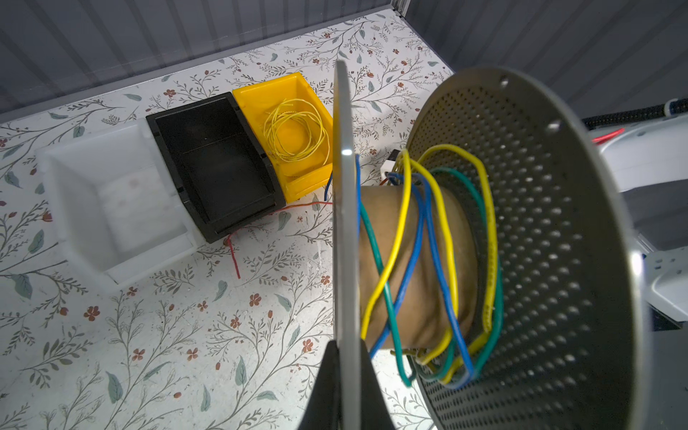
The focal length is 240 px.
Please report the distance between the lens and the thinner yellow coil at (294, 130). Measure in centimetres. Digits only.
45.4
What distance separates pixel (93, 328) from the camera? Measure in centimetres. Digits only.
30.3
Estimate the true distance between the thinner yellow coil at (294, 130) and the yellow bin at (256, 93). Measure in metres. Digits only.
0.086
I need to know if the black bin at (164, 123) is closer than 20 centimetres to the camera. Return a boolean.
false
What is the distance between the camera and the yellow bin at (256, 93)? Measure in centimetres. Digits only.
39.2
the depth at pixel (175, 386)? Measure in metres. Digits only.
0.296
